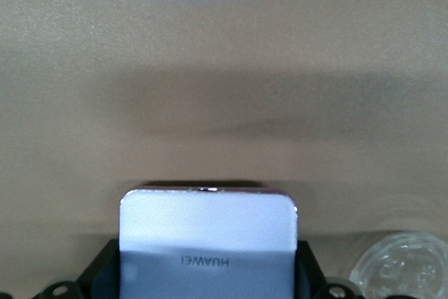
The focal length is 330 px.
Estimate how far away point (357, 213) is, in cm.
16.3
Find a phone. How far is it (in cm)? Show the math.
Pixel: (208, 252)
Edge pixels: (121, 260), (294, 260)
Span in pixels = 294 - 121 = 173 px
Actual span ~ 7.1 cm
Distance from the camera = focal length * actual span / span in pixels = 330 * 7.1 / 173 = 13.5 cm
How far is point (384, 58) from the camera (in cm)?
14.7
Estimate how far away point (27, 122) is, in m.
0.139
